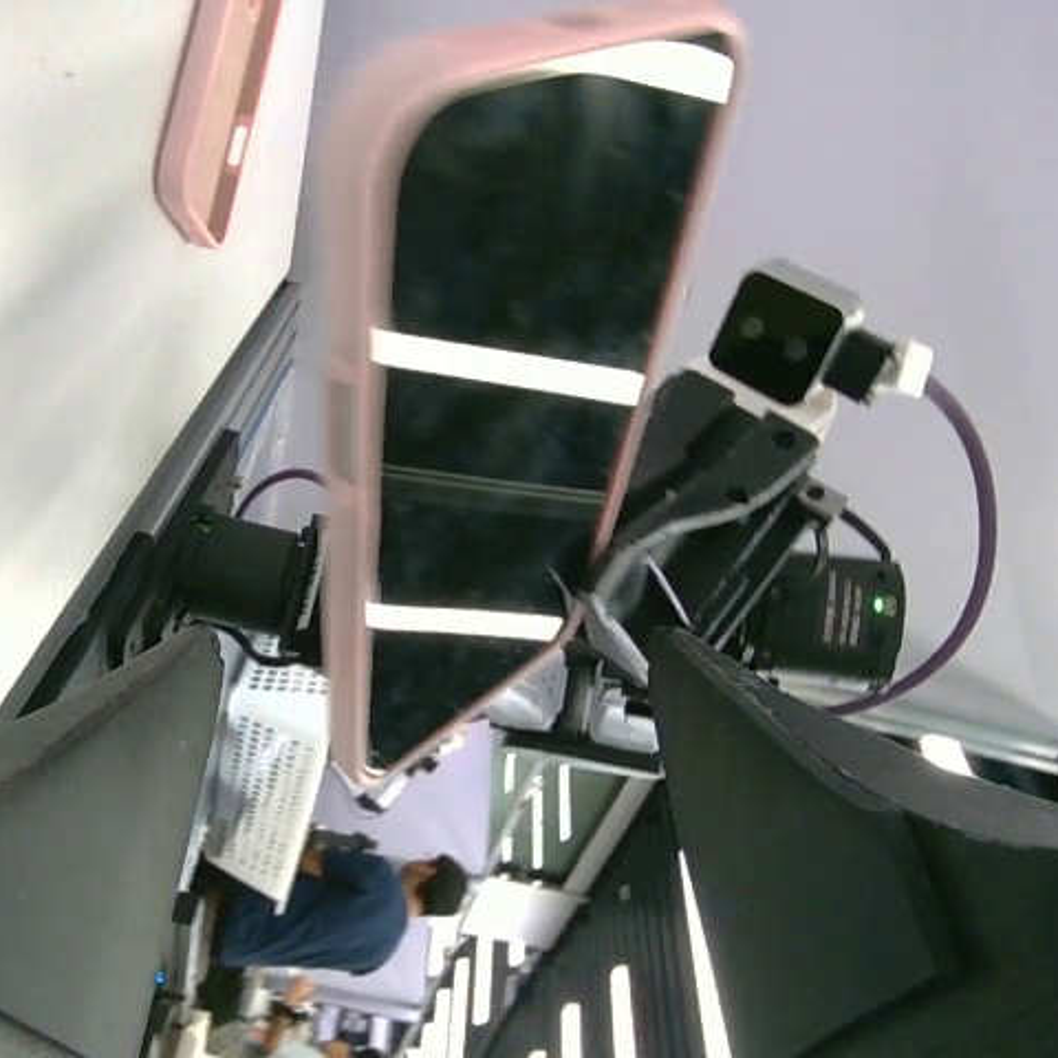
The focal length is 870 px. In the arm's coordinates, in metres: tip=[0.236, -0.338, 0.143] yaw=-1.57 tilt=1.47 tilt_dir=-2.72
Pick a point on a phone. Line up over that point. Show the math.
Phone: at (525, 397)
Where the gripper would land: left of the picture
Offset right in the picture ≈ 0.039 m
Offset up in the picture ≈ -0.022 m
Picture right, in the arm's axes = (cos(yaw), sin(yaw)) = (cos(-1.57), sin(-1.57)) = (0.001, -1.000)
Picture up, in the arm's axes = (-sin(yaw), cos(yaw)) = (1.000, 0.001)
Move = offset right × picture right + offset up × picture up = 0.039 × (0.001, -1.000) + (-0.022) × (1.000, 0.001) = (-0.022, -0.039) m
New position = tip + move = (0.236, -0.338) + (-0.022, -0.039) = (0.214, -0.377) m
Distance to move = √((-0.022)² + (-0.039)²) = 0.045 m
Lined up to begin with (within 0.02 m)? 0.045 ≥ 0.02, so no
